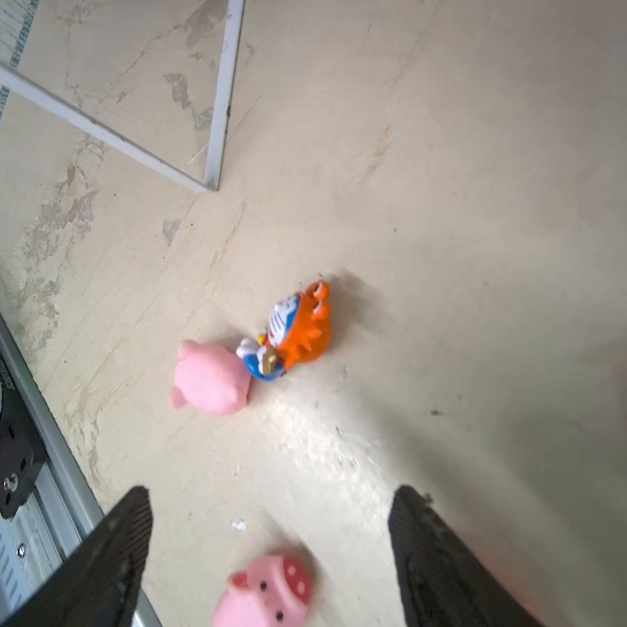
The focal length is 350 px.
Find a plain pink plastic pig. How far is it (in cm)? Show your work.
Position in the image: (268, 595)
Opposite edges: (227, 590), (311, 590)
Apparent size = 311 - 227 = 84 px
Actual size ~ 3.5 cm
Distance = focal length * actual size / apparent size = 350 * 3.5 / 84 = 14.6 cm
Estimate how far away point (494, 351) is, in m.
0.127
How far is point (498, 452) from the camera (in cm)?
12.3
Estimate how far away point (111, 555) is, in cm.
7.2
